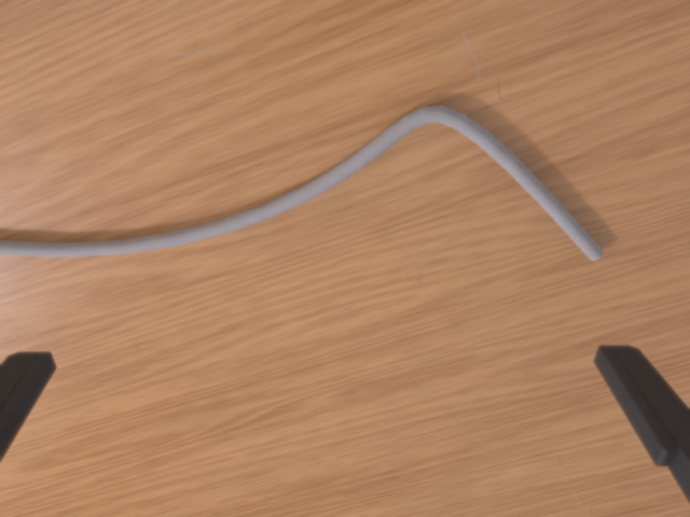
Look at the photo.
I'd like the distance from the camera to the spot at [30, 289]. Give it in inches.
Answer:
9 in
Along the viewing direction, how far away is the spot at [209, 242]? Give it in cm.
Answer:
22 cm
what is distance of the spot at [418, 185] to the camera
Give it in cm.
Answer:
21 cm
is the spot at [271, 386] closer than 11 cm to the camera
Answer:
no
